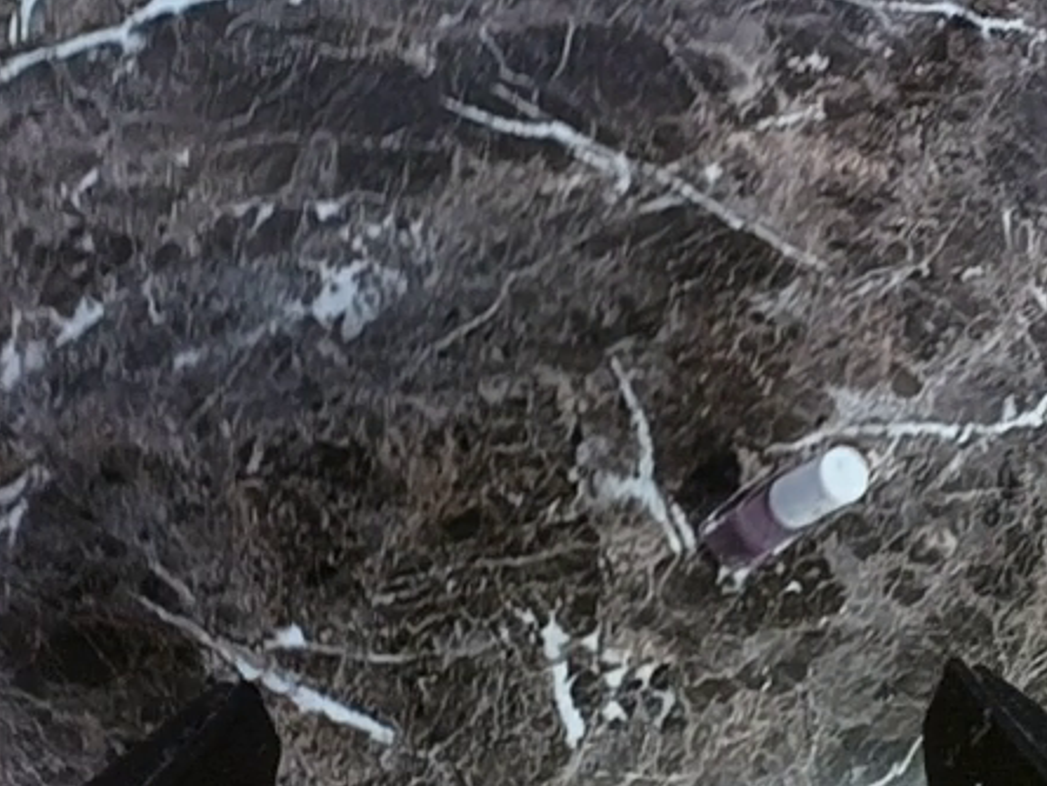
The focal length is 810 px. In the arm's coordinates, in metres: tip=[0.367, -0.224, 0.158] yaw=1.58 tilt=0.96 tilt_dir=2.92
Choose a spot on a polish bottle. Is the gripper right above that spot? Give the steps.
Polish bottle: pixel (775, 511)
Going straight down, the gripper lands at: (453, 721)
Offset right in the picture ≈ 0.085 m
Offset up in the picture ≈ 0.058 m
Picture right, in the arm's axes = (cos(yaw), sin(yaw)) = (cos(1.58), sin(1.58)) = (-0.009, 1.000)
Picture up, in the arm's axes = (-sin(yaw), cos(yaw)) = (-1.000, -0.009)
Move = offset right × picture right + offset up × picture up = 0.085 × (-0.009, 1.000) + 0.058 × (-1.000, -0.009) = (-0.059, 0.084) m
Target = tip + move = (0.367, -0.224) + (-0.059, 0.084) = (0.308, -0.140) m
Distance to move = √((-0.059)² + 0.084²) = 0.103 m
Lined up (within 0.02 m)? 0.103 ≥ 0.02, so no
